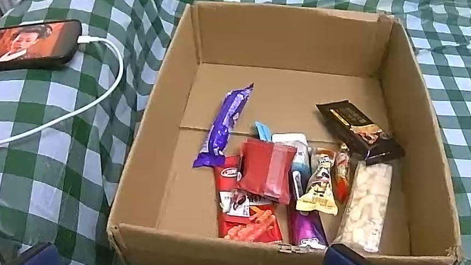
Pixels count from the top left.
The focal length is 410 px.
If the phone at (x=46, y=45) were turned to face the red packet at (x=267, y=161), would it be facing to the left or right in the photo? right
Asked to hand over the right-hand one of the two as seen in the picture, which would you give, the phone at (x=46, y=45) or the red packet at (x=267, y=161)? the red packet
